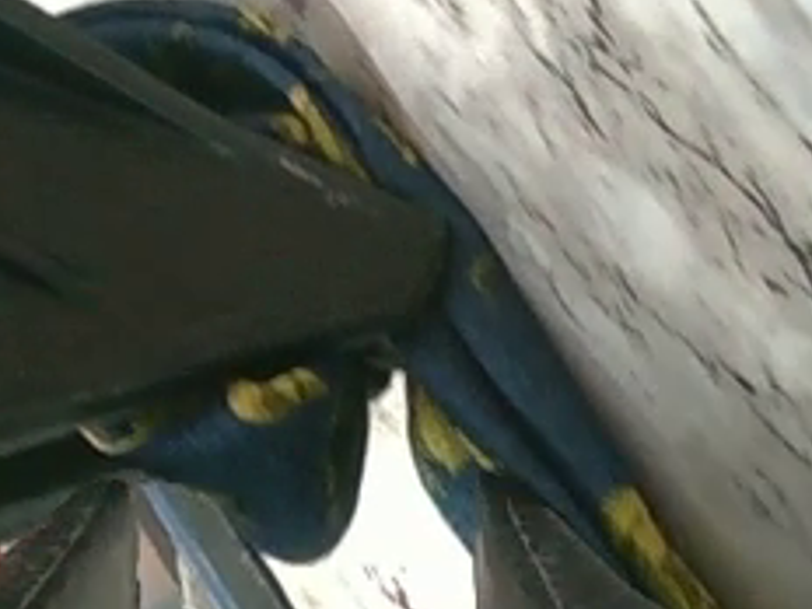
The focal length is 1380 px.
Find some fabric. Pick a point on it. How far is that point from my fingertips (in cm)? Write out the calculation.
Where the fingertips would meet: pixel (303, 504), depth ≈ 14.9 cm
Fabric: pixel (495, 400), depth ≈ 15.0 cm
Ahead = object depth - fingertip depth = 15.0 - 14.9 = 0.1 cm
Right of the fingertips ≈ 2.1 cm
Down from the fingertips ≈ -1.1 cm
Straight-line distance = √(ahead² + right² + down²) = √(0.1² + 2.1² + (-1.1)²) = 2.4 cm
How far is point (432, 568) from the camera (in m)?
0.226
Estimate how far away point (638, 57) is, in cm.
11.0
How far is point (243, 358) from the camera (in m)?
0.139
